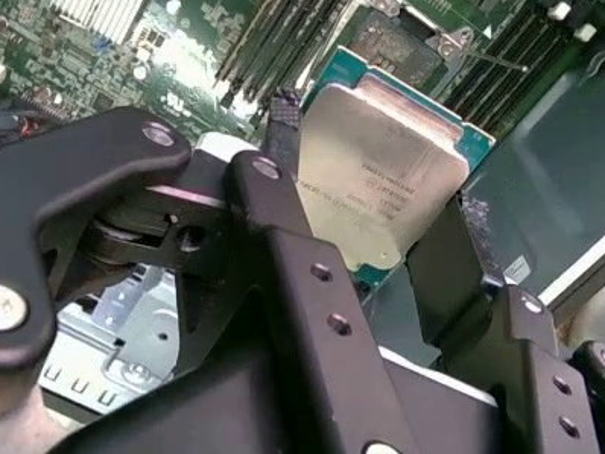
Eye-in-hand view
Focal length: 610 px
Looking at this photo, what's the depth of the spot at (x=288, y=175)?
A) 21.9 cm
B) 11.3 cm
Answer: B)
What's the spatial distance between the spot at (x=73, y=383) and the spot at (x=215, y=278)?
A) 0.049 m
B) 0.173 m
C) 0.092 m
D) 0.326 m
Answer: D)
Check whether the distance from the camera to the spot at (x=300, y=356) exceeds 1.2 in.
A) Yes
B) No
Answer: A)
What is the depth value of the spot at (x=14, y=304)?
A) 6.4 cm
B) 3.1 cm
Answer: A)
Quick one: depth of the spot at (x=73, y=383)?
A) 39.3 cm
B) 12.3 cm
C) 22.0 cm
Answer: A)
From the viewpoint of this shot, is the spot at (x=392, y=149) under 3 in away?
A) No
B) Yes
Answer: A)
